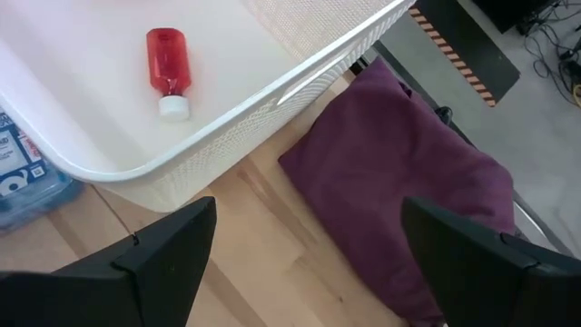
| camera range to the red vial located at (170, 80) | 0.318 meters. |
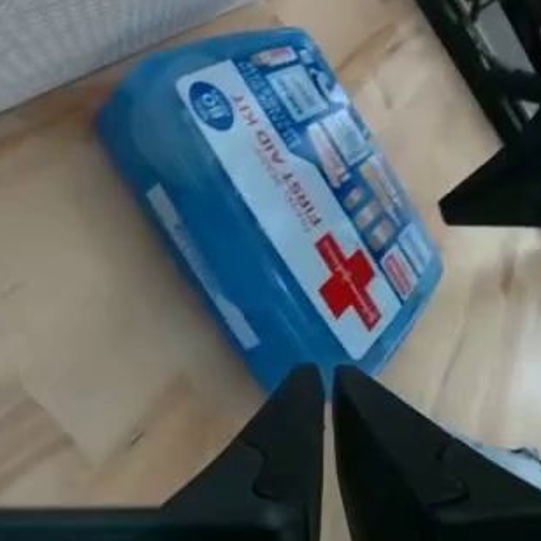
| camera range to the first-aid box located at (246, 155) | 0.221 meters. |
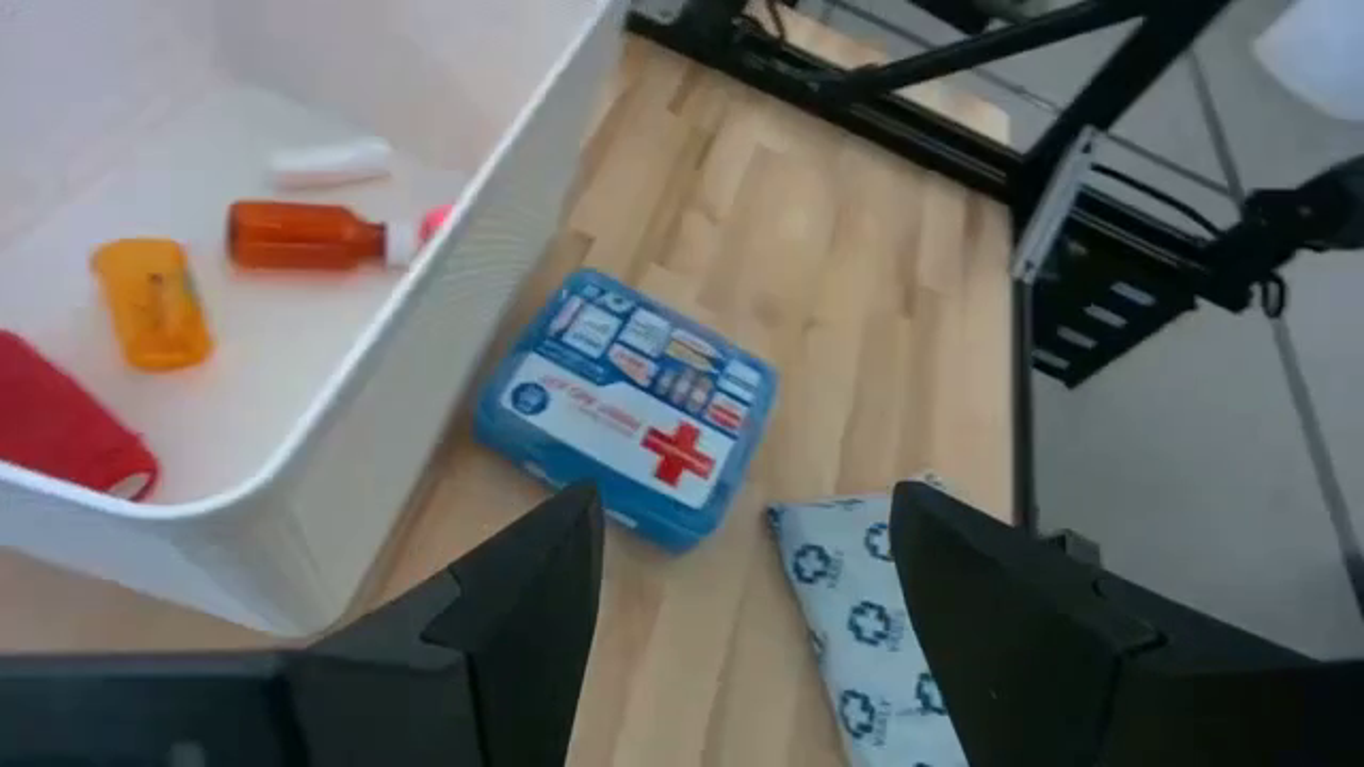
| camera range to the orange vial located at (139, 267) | 0.354 meters. |
